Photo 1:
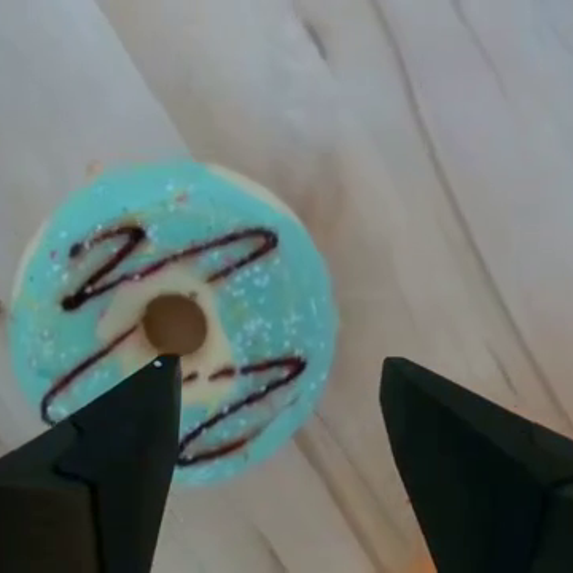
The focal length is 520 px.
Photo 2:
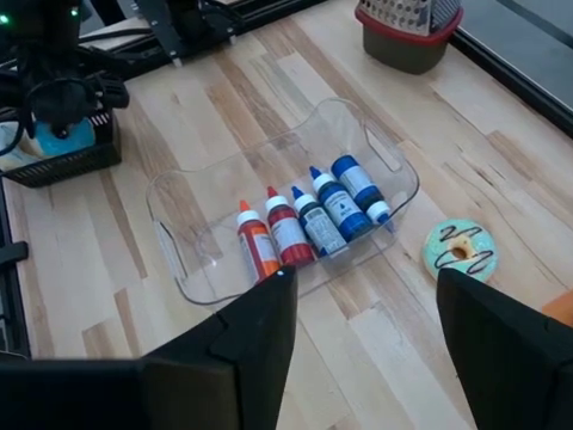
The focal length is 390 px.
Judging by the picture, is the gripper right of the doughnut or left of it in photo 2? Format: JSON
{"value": "left"}
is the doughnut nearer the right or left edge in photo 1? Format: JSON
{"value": "left"}
